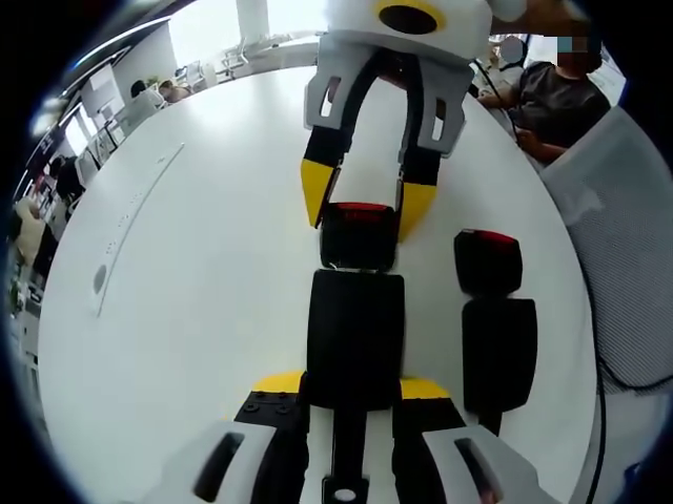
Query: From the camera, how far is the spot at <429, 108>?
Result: Depth: 10.2 centimeters.
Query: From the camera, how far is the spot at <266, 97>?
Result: Depth: 29.6 centimeters.
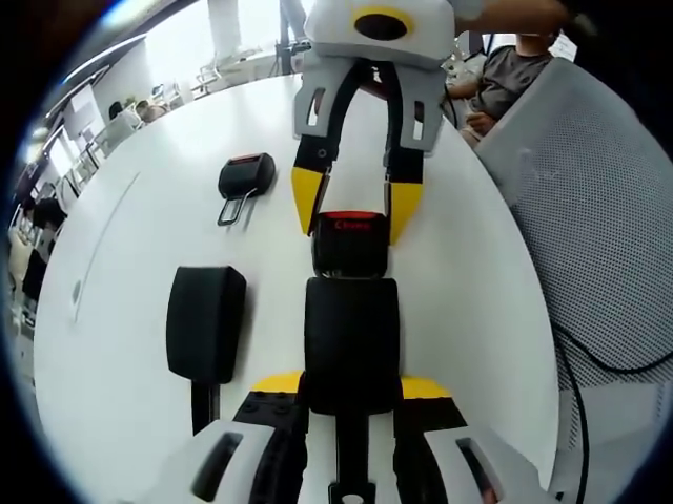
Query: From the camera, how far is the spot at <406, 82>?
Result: Depth: 10.4 centimeters.
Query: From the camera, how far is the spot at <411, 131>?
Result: Depth: 12.2 centimeters.
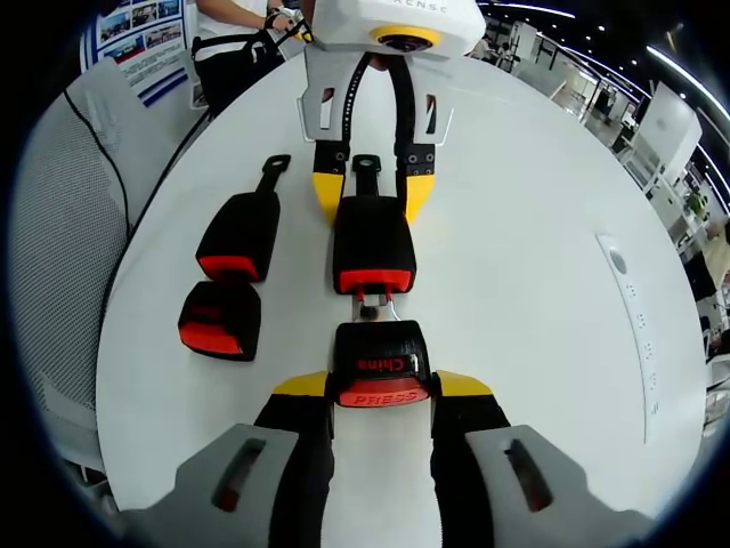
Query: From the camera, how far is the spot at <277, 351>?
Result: Depth: 13.8 centimeters.
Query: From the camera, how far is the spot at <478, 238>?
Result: Depth: 20.0 centimeters.
